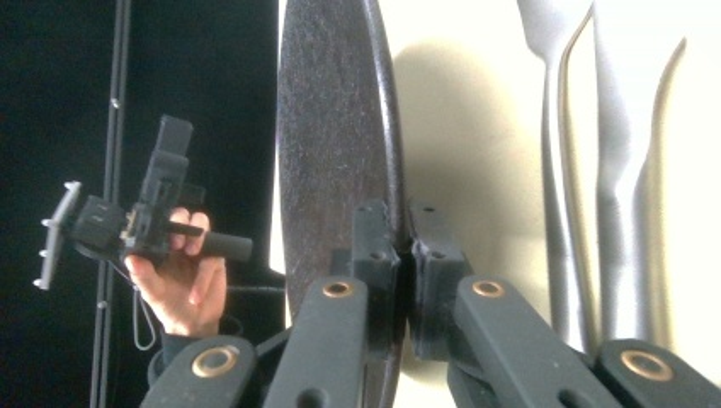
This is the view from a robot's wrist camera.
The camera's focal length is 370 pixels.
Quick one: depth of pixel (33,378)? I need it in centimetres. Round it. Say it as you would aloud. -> eighty-two centimetres
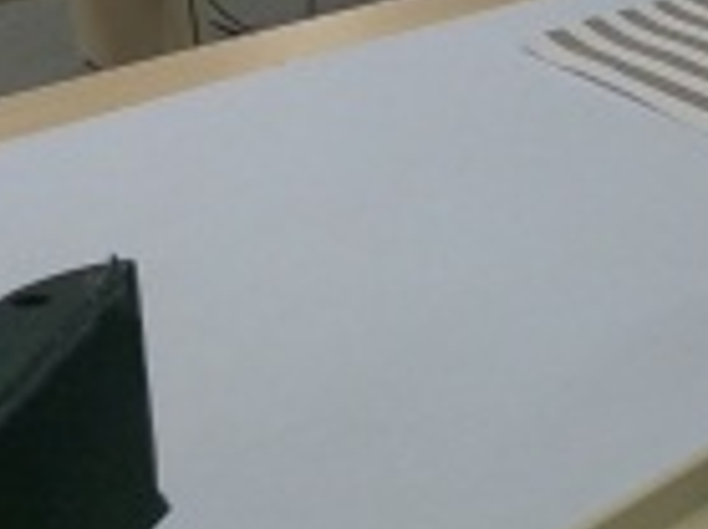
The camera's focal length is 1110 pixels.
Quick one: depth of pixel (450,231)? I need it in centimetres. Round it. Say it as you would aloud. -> thirty-seven centimetres
